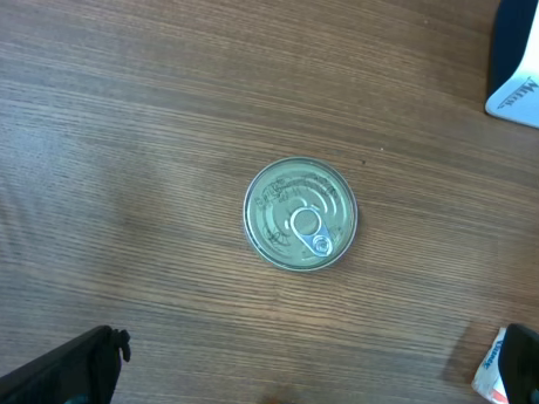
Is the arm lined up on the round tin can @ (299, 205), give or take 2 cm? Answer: No.
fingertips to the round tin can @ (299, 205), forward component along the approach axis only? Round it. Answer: 16 cm or so.
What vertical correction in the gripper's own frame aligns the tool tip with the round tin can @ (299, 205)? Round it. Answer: Go 3 cm down.
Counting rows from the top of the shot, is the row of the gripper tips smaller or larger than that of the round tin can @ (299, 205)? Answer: The row number is larger for the gripper tips.
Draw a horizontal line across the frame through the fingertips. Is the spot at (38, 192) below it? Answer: No.
